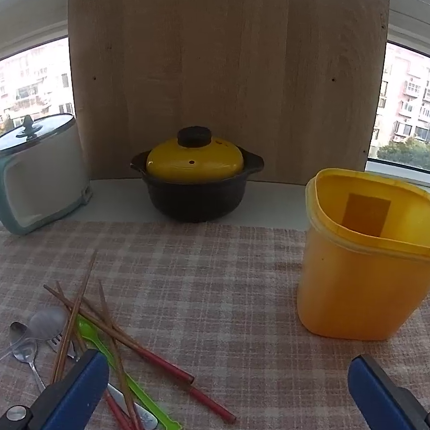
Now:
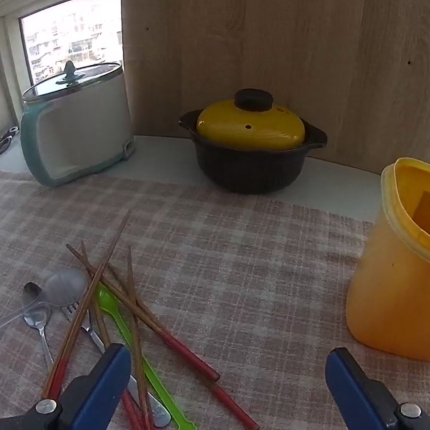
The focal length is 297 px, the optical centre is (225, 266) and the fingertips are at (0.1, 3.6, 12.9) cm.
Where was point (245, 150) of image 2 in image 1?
[191, 183]
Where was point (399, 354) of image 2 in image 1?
[353, 338]
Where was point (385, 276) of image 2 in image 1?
[319, 271]
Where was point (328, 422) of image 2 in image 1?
[297, 405]
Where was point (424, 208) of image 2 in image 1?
[353, 208]
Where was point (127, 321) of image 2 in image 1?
[107, 345]
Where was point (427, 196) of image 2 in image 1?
[354, 198]
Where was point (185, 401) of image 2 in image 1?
[168, 405]
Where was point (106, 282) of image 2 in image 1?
[84, 313]
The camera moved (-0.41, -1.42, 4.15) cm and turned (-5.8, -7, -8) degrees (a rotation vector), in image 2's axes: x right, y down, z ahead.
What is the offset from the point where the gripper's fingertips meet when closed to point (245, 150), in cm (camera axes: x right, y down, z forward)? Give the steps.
Match in image 1: (191, 183)
Lens distortion: small
With the camera's turn undone = (191, 183) rotated by (5.8, 7, 8) degrees = (241, 148)
Parallax in x = 241 - 245 = -4 px, too small to triangulate
Estimated depth ~ 31.5 cm
Right of the camera ~ 2.2 cm
Down from the camera ~ -13.1 cm
Offset = (right, down, depth) - fingertips = (2.2, -13.1, 31.5) - (0.1, 3.6, 12.9) = (2.1, -16.7, 18.6) cm
Would closing now pinch that exact spot? no
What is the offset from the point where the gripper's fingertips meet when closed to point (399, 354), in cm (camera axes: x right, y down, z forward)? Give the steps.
Match in image 1: (353, 338)
Lens distortion: too large to triangulate
Estimated depth ~ 23.6 cm
Right of the camera ~ 16.4 cm
Down from the camera ~ 8.2 cm
Offset = (right, down, depth) - fingertips = (16.4, 8.2, 23.6) - (0.1, 3.6, 12.9) = (16.3, 4.6, 10.7) cm
Would closing now pinch that exact spot? no
